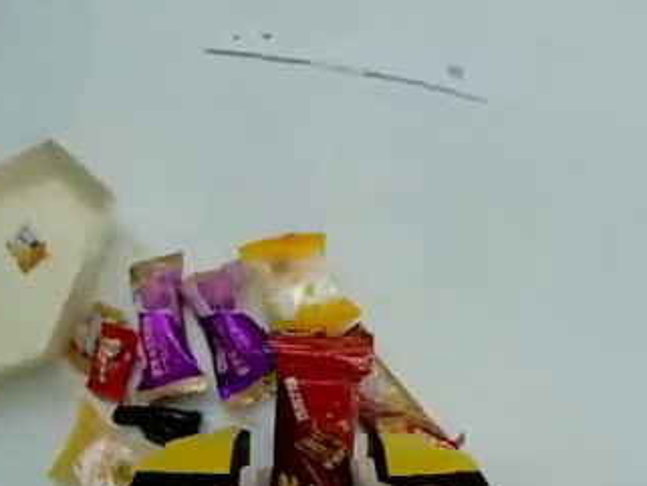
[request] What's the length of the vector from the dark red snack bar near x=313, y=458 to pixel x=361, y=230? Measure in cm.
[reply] about 16.5 centimeters
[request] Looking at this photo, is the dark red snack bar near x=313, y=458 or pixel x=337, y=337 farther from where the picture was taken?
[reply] pixel x=337, y=337
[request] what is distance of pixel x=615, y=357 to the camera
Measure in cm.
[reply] about 20.5 centimeters
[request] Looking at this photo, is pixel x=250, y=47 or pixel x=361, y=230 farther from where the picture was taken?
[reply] pixel x=250, y=47
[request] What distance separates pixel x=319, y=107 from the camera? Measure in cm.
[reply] about 33.8 centimeters
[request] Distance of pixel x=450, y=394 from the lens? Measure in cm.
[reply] about 20.4 centimeters
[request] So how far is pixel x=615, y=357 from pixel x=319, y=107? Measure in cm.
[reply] about 28.5 centimeters
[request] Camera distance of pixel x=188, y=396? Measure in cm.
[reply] about 20.6 centimeters
